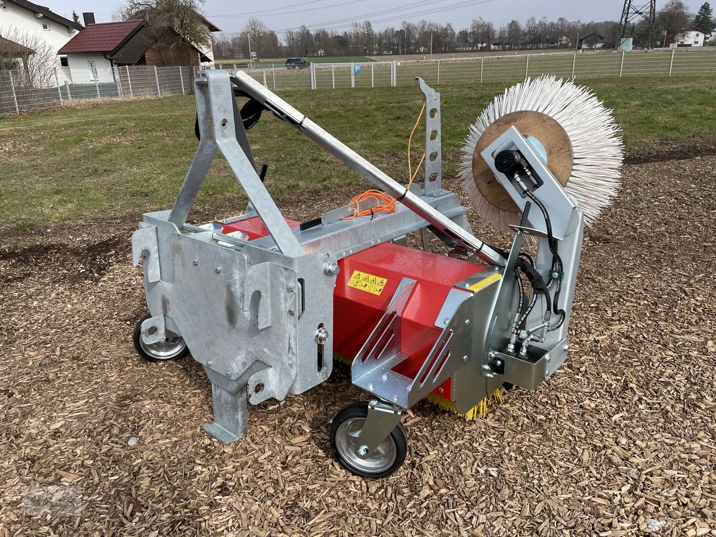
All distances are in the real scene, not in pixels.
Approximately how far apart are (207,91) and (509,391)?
7.61ft

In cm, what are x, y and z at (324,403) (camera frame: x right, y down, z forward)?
(-19, 78, 323)

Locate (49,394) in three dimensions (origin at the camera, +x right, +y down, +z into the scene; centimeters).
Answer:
(-188, 77, 338)

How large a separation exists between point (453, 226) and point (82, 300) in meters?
3.42

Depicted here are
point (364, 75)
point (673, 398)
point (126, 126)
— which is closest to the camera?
point (673, 398)

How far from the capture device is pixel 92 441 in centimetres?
296

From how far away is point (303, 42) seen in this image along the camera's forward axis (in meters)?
74.2

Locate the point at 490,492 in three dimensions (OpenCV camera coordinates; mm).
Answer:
(618, 1048, 2588)

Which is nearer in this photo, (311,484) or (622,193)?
(311,484)

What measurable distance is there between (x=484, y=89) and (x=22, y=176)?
1526cm

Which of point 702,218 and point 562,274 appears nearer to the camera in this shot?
point 562,274

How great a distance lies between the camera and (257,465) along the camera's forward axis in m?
2.77

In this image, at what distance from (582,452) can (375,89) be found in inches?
894

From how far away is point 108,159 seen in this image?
36.0 feet

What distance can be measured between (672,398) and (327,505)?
210 cm

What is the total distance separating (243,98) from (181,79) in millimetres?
27703

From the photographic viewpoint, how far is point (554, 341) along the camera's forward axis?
270 cm

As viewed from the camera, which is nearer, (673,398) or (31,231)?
(673,398)

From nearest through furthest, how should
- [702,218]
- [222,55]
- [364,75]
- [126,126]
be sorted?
[702,218], [126,126], [364,75], [222,55]

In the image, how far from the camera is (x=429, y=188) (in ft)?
11.2

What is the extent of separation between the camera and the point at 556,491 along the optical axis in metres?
2.59

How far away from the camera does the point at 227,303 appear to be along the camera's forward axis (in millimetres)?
2490

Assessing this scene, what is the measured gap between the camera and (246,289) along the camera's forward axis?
224cm
